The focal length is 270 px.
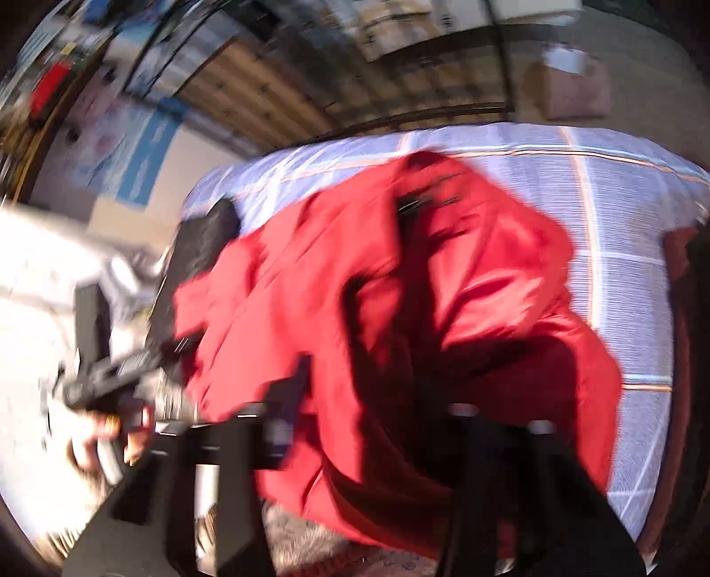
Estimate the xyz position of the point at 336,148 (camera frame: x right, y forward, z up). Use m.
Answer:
(-0.030, 0.483, 0.269)

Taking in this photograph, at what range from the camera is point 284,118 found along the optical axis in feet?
3.290

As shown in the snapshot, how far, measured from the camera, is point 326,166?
47.8 cm

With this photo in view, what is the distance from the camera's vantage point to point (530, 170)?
29.3cm

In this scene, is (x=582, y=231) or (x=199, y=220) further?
(x=199, y=220)

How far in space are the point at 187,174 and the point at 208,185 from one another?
49.9 centimetres

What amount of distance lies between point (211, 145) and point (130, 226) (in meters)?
0.613

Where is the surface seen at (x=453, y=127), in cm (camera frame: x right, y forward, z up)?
(16.6, 37.3, 26.4)

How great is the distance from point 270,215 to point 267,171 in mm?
149

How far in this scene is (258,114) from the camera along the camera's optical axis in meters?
0.972

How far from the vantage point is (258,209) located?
1.853 feet

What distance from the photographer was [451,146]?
1.206ft

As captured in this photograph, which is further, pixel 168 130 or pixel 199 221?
pixel 168 130

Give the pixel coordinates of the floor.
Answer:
(37, 288)

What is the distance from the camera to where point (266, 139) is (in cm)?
116.5

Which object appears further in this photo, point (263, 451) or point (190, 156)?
point (190, 156)

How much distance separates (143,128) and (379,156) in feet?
3.907

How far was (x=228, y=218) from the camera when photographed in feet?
2.011
